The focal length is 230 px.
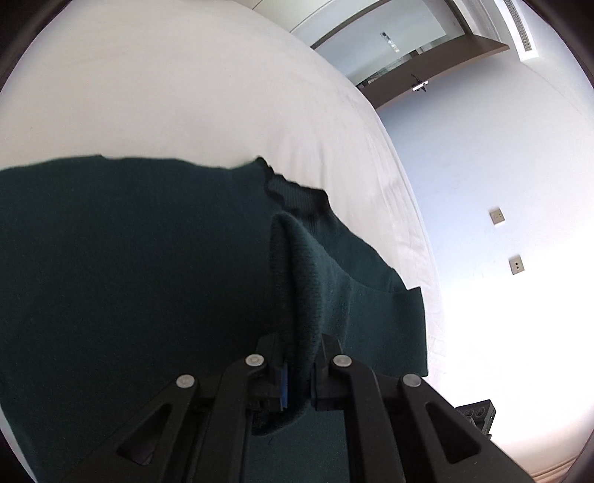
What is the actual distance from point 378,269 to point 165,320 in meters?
0.237

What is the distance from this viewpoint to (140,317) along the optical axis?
0.087 m

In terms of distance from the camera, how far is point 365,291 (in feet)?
0.755

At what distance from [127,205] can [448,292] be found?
1276 mm

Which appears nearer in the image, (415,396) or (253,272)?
(415,396)

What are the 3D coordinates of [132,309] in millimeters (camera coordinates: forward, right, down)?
(86, -79, 25)

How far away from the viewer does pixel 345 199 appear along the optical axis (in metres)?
0.290

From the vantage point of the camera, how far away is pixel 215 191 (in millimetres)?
145

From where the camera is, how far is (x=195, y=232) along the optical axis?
4.80 inches

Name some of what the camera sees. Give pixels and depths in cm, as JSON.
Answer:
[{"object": "dark green sweater", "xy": [130, 260], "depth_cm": 9.1}, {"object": "white bed", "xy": [185, 93], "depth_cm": 16.3}]

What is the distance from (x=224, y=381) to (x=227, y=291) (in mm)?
68

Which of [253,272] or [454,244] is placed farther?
[454,244]

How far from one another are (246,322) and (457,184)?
1.372m

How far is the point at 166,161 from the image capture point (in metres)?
0.121

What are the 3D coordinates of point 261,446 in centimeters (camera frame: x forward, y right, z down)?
(10.6, -2.3, 12.0)

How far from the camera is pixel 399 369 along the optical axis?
22.0cm

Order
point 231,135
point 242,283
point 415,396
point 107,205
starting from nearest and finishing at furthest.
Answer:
point 415,396 < point 107,205 < point 242,283 < point 231,135

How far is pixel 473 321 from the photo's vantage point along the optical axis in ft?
2.802
